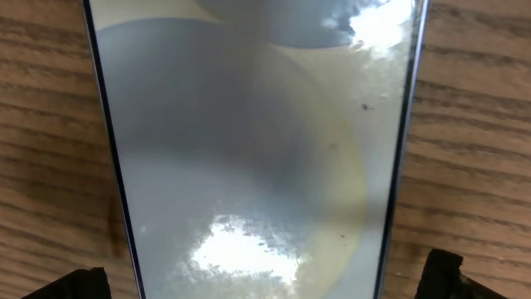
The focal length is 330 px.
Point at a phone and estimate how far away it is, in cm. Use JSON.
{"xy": [255, 80], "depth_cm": 7.9}
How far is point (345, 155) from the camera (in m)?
0.086
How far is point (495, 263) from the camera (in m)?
0.106
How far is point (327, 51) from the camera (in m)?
0.076
